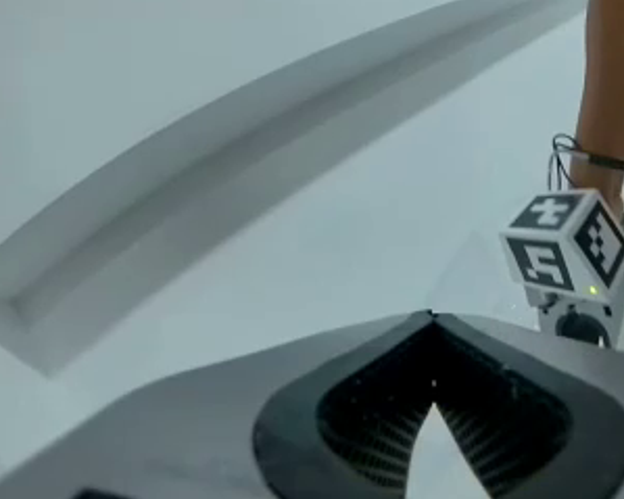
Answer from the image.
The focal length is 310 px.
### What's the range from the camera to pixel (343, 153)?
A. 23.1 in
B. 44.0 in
A

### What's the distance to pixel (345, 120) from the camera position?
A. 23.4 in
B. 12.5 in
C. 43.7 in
A

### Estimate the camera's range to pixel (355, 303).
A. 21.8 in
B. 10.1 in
A

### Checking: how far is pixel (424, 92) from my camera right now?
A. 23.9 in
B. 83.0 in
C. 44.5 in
A

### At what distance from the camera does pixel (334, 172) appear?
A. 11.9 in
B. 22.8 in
B

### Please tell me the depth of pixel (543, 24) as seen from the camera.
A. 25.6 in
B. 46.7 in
A

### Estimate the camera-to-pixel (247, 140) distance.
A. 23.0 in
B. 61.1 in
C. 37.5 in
A

